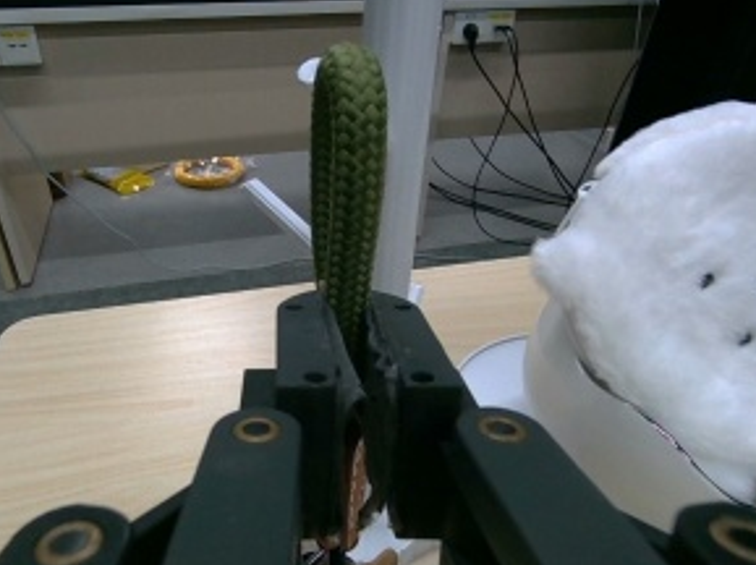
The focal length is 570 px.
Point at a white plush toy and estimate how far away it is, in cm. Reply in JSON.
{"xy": [691, 268], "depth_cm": 21.3}
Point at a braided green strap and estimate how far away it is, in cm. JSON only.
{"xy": [341, 200], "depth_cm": 9.2}
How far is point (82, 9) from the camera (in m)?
1.17
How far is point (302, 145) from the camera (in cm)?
160.9
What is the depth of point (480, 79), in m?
1.60
